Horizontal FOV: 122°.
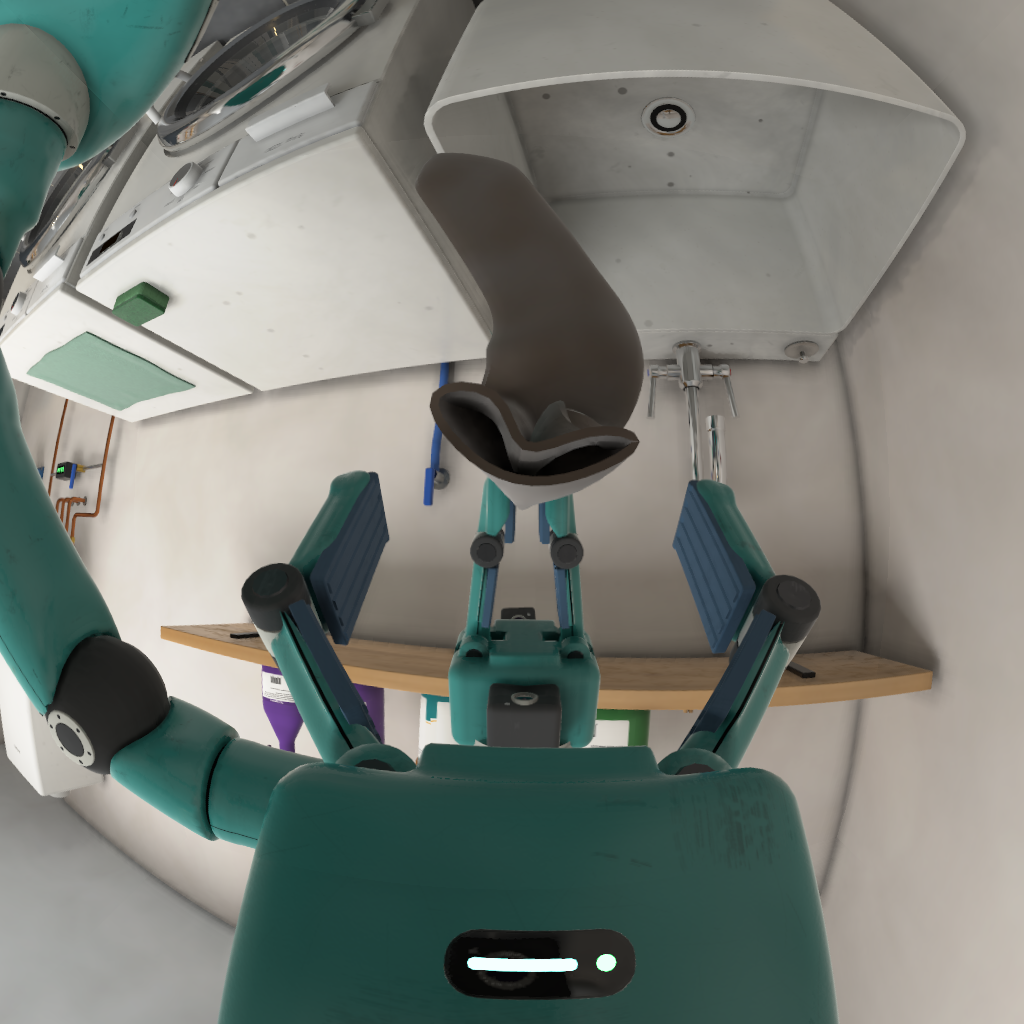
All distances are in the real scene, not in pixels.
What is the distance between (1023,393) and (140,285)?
116.5 cm

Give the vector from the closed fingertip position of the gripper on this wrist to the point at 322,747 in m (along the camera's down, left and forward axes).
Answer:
(0.041, 0.040, -0.062)

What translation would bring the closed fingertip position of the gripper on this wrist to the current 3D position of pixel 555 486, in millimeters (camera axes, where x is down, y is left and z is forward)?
(-9, -7, 10)

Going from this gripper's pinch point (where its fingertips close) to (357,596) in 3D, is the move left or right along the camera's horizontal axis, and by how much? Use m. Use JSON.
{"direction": "left", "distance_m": 0.046}

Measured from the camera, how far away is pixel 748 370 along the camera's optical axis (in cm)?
80.1

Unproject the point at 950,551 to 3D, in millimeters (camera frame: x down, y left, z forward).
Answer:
(51, -569, 439)

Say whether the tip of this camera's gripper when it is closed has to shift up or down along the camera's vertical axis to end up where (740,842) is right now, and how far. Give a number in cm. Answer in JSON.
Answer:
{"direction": "down", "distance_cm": 3.7}

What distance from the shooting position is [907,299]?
19.07 inches

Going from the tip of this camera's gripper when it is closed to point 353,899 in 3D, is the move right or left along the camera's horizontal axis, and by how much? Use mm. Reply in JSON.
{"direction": "left", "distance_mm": 23}

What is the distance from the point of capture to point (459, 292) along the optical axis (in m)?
0.673

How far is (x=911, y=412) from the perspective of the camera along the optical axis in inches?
20.72

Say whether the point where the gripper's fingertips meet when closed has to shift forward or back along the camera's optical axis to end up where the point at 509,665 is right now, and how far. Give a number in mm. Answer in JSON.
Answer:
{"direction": "forward", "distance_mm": 76}

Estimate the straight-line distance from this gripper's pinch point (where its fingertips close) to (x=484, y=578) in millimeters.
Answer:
85

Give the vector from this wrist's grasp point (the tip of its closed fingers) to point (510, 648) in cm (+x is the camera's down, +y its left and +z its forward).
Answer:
(6.3, 0.7, 8.2)

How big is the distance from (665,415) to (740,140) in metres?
0.533

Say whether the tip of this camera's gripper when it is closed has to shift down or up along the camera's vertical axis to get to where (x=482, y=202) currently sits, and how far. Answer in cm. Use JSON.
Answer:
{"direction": "up", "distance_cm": 21.1}

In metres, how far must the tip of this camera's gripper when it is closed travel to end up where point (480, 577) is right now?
0.090

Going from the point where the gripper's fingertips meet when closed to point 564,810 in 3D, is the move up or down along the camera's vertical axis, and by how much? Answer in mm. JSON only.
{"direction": "down", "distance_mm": 33}

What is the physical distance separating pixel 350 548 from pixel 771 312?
0.827 metres

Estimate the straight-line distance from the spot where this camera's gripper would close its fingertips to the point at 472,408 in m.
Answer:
0.054
